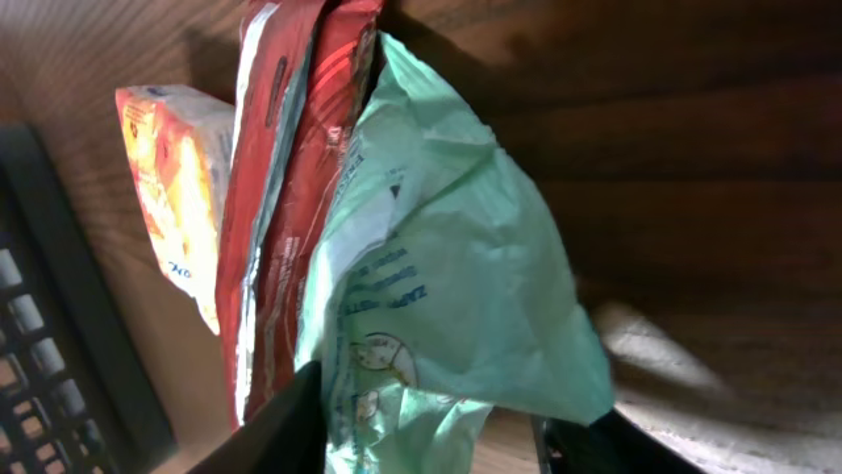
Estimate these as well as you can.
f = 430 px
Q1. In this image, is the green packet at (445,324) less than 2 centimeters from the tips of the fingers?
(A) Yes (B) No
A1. B

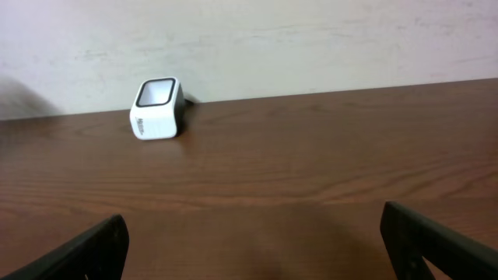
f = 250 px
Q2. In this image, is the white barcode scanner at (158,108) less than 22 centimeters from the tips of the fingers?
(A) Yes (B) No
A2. B

